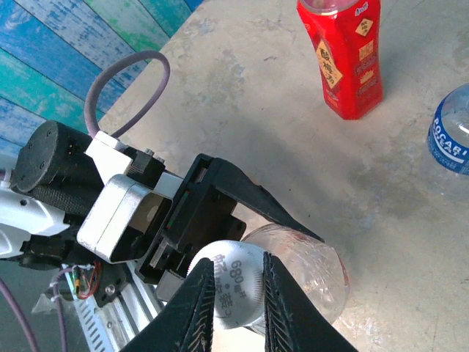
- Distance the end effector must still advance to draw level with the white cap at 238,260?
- 1.1 centimetres
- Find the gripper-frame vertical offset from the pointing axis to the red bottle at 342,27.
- up: 7.1 centimetres
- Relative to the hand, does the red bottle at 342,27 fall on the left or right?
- right
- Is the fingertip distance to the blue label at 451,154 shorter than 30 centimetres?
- yes
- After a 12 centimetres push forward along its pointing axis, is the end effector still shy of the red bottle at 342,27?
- yes
